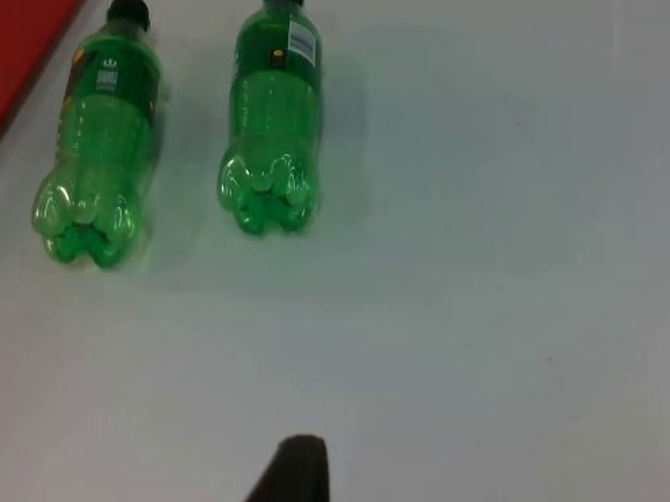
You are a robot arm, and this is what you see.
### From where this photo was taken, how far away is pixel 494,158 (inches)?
around 22.0 in

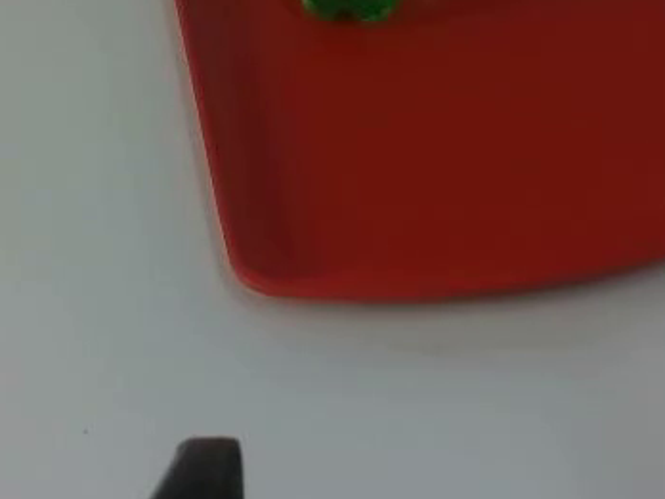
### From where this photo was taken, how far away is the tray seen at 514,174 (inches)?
around 20.2 in

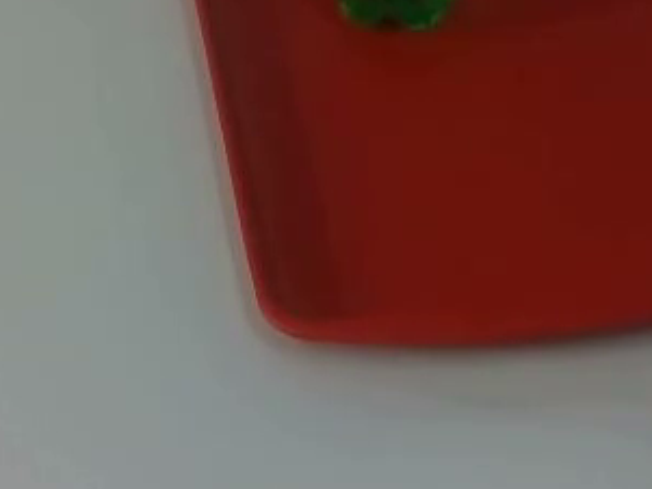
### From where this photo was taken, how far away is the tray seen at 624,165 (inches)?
around 20.5 in

